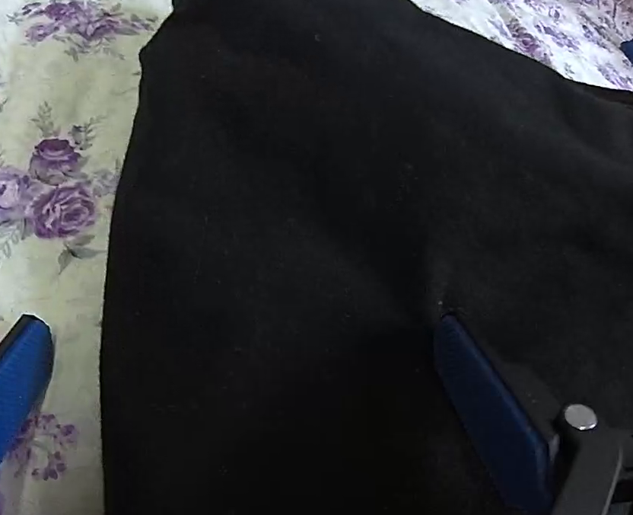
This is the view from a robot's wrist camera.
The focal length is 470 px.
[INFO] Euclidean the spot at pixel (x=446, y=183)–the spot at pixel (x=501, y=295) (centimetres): 3
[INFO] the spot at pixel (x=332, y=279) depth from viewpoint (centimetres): 11
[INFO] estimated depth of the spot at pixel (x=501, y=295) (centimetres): 12
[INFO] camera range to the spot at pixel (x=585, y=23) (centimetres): 45
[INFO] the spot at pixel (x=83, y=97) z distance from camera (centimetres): 15
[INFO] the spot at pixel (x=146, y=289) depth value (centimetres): 10
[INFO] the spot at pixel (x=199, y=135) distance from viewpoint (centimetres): 12
